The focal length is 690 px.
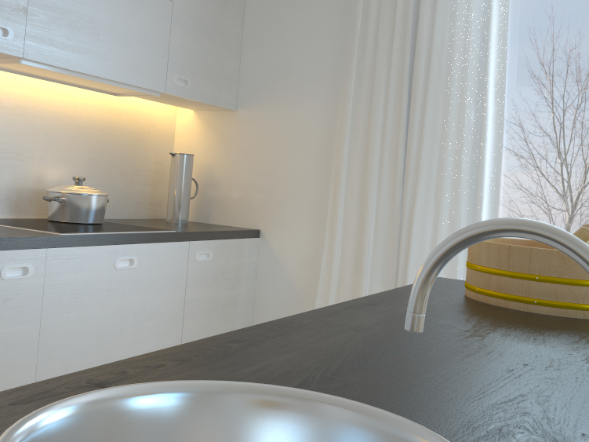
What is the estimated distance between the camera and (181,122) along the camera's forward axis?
3.74 metres

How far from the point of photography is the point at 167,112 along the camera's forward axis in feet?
12.1

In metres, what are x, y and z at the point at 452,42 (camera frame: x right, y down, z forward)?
(0.68, -0.76, 2.97)

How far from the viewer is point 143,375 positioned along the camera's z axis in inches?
31.0

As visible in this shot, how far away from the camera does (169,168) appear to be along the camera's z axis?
12.3ft

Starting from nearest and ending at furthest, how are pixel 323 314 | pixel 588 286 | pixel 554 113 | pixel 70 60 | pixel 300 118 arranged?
pixel 323 314
pixel 588 286
pixel 70 60
pixel 554 113
pixel 300 118

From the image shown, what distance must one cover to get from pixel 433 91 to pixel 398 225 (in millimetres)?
603

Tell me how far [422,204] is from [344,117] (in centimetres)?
55

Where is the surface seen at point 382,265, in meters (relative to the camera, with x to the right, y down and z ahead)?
(0.39, 0.20, 3.13)

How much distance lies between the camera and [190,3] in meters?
3.14

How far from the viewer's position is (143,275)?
2.73 m

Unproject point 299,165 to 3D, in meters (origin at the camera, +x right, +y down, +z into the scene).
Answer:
(0.03, -0.27, 3.41)

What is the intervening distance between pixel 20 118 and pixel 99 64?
0.45 m

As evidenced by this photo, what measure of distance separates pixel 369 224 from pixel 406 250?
203 millimetres

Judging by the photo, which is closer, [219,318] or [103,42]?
[103,42]

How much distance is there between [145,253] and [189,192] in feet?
2.75

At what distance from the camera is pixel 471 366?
98cm

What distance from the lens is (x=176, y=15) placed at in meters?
3.06

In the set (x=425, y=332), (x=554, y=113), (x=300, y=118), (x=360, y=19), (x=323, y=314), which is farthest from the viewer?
(x=300, y=118)

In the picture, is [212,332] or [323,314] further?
[212,332]

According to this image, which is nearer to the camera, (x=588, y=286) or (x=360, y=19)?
(x=588, y=286)

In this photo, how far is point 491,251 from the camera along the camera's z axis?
1592mm

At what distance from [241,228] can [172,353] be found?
2628 millimetres
